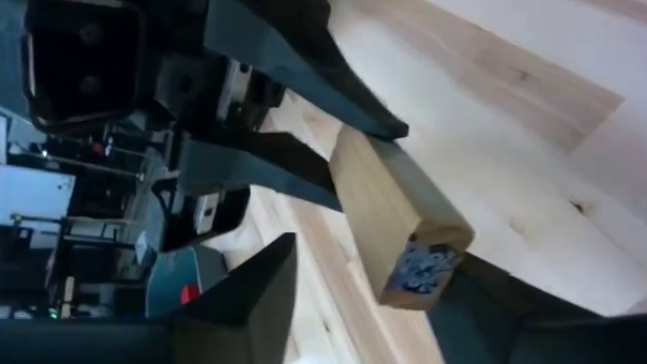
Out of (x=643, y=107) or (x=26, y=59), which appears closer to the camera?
(x=26, y=59)

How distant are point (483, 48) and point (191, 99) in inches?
8.53

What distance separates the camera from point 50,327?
0.035 metres

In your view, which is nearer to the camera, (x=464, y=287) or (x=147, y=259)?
(x=464, y=287)

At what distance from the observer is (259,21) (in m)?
0.120

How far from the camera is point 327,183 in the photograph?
13.6cm

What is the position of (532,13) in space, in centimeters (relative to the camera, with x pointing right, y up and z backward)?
(14.2, 11.4, -23.5)

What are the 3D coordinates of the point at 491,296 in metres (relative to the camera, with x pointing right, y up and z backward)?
(0.032, -0.022, -0.065)

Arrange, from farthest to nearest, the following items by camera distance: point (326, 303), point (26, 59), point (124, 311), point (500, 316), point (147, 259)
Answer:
1. point (147, 259)
2. point (124, 311)
3. point (326, 303)
4. point (26, 59)
5. point (500, 316)

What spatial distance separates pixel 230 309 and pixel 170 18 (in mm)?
126

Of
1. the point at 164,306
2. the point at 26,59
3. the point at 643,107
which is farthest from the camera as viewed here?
the point at 164,306

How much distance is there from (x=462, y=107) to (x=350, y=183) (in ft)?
0.612

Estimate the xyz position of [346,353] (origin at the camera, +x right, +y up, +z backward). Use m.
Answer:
(0.020, -0.152, -0.302)

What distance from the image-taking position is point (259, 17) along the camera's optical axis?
12.0 cm

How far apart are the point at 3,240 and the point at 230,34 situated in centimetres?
418.2

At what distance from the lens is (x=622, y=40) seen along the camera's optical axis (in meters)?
0.191

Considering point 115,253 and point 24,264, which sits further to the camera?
point 115,253

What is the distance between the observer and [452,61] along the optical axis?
0.917 ft

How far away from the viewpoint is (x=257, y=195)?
1.659 feet

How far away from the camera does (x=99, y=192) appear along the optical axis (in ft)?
12.288

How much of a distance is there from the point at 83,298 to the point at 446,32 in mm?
3693

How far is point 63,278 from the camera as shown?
10.403ft

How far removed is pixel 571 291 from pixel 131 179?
4.422 meters
